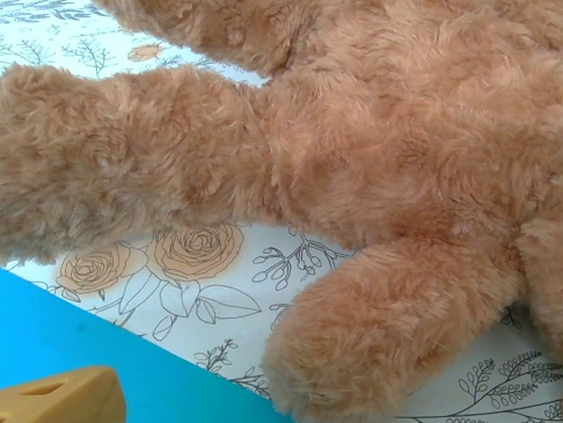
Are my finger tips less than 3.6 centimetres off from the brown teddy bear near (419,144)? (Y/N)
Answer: N
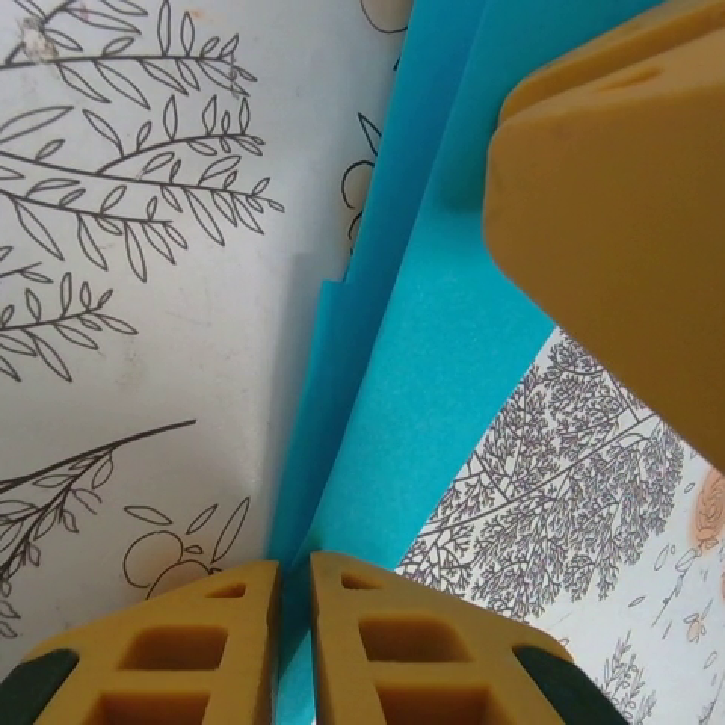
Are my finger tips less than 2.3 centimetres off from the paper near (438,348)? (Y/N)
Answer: N
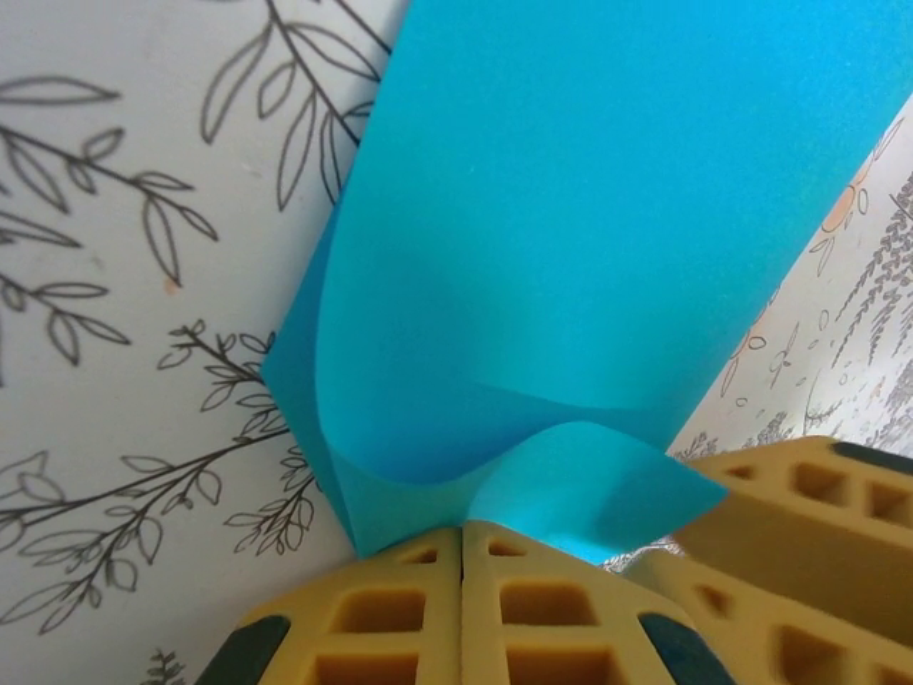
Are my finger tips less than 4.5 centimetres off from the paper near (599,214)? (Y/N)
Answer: N
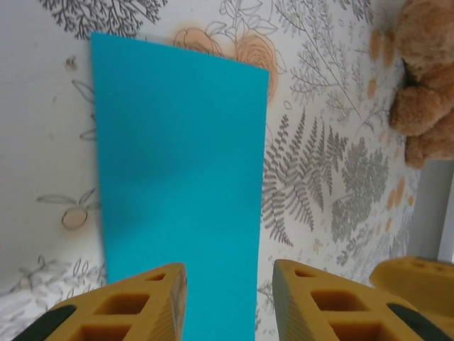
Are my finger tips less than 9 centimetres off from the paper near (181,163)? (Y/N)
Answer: Y
